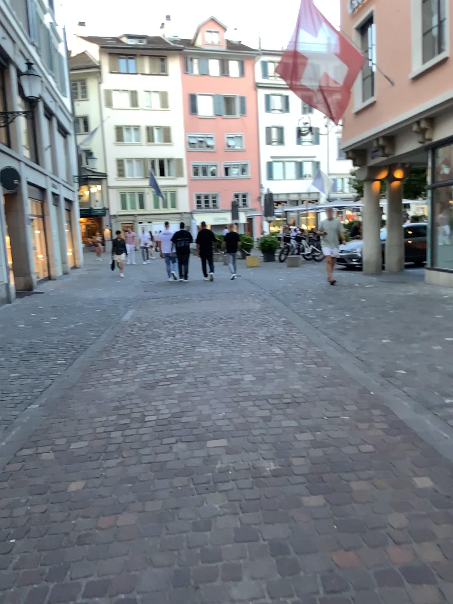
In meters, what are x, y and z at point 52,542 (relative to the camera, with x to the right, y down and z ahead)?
(-0.75, 1.07, 2.16)

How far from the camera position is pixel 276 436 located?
3135 millimetres

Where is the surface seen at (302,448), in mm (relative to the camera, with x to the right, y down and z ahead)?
(451, 902, 2947)

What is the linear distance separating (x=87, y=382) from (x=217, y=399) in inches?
54.7

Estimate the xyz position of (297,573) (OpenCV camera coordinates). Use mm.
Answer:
(268, 1039, 1866)

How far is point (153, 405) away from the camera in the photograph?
3.83 meters

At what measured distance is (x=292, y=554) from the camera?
198cm

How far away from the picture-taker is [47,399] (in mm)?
4211

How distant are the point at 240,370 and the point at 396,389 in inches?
54.8

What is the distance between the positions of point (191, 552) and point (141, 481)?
27.6 inches

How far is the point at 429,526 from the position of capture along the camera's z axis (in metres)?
2.13

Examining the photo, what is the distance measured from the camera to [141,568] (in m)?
1.95

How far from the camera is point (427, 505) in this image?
2.29m

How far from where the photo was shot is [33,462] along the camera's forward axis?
9.90ft

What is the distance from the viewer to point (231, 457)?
288 cm

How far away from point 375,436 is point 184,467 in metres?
1.18
